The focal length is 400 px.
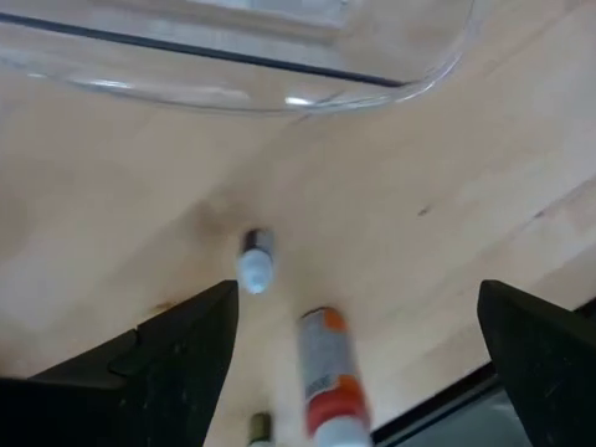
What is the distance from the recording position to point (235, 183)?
224mm

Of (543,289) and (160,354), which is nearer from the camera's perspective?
(160,354)

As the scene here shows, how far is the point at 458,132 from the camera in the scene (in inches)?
8.73

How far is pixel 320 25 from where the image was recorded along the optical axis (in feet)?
0.636

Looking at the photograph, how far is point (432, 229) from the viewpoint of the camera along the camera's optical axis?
0.246m

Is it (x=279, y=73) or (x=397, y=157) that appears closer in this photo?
(x=279, y=73)

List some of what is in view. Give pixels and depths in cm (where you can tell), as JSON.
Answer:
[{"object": "clear tray", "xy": [282, 92]}, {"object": "small white-capped bottle", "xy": [257, 263], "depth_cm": 21.3}, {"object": "counter", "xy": [58, 186], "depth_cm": 21.8}, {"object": "orange-and-white bottle", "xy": [327, 378], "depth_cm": 21.0}]

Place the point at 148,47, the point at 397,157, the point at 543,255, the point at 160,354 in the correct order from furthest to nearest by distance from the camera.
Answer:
the point at 543,255 → the point at 397,157 → the point at 148,47 → the point at 160,354

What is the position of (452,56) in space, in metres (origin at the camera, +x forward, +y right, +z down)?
(0.204, 0.080, -0.086)

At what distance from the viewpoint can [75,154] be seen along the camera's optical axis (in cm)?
21.1

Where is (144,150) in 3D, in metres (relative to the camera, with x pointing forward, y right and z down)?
(0.213, -0.080, -0.038)

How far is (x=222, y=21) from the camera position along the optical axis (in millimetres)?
190

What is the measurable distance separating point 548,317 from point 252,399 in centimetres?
26.0

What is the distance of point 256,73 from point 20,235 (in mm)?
160

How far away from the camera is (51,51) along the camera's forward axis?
0.625ft

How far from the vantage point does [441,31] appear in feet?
0.653

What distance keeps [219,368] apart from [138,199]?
0.520ft

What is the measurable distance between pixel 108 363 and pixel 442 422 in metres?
0.328
